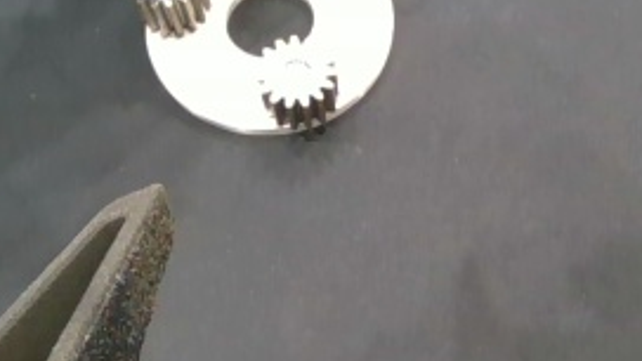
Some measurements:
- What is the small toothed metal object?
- It is a gear.
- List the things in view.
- Two gears, a round plate with a hole, a gripper finger, a dark surface.
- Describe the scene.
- A pale round plate with a central hole lies on a dark grey surface, partly cut off by the top of the photo. Two metal gears sit on it, one of them only partly in view. A gripper finger with a rough, speckled side reaches in from the lower left, holding nothing in view.
- How far off is the disc @ (357, 31) from whoever took this picture? Use centimeters. Return JSON.
- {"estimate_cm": 43.1}
